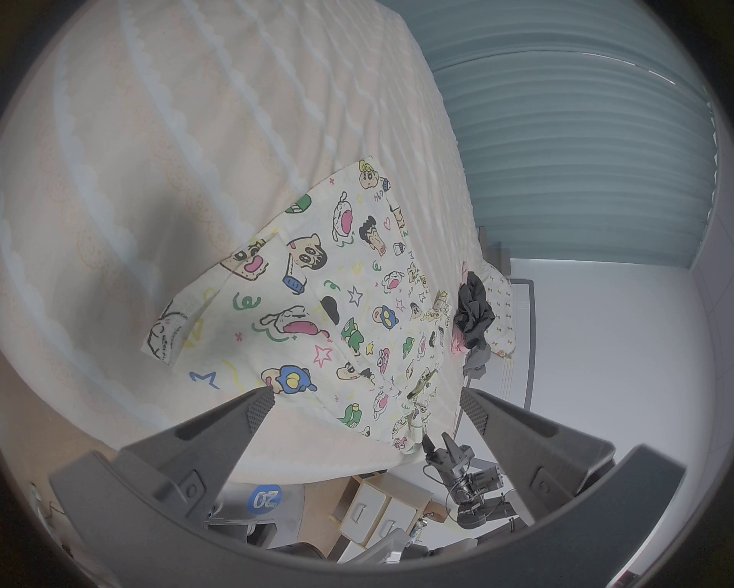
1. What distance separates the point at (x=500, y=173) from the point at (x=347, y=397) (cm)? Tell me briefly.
The distance of the point at (x=500, y=173) from the point at (x=347, y=397) is about 166.7 centimetres.
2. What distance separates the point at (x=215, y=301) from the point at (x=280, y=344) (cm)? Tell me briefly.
The distance of the point at (x=215, y=301) from the point at (x=280, y=344) is about 6.6 centimetres.
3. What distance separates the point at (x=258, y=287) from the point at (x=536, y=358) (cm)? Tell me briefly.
The distance of the point at (x=258, y=287) from the point at (x=536, y=358) is about 160.6 centimetres.
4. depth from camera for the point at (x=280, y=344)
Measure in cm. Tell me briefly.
Looking through the camera, the point at (x=280, y=344) is about 16.3 centimetres away.
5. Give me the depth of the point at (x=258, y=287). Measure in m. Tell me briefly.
Seen from the camera, the point at (x=258, y=287) lies at a depth of 0.141 metres.
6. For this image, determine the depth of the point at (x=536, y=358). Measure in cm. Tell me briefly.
The point at (x=536, y=358) has a depth from the camera of 105.7 centimetres.
